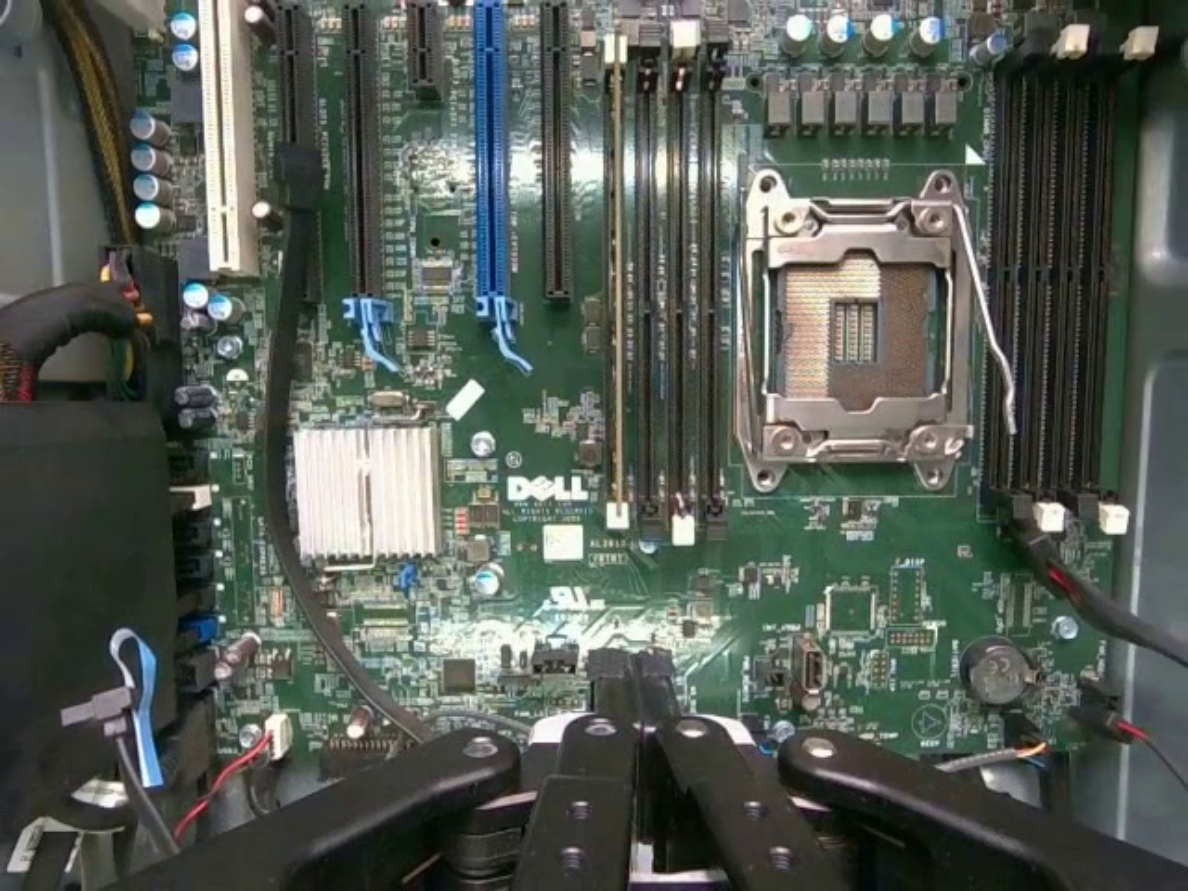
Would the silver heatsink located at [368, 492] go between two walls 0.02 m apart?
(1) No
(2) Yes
1
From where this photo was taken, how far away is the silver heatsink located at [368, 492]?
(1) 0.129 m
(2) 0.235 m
2
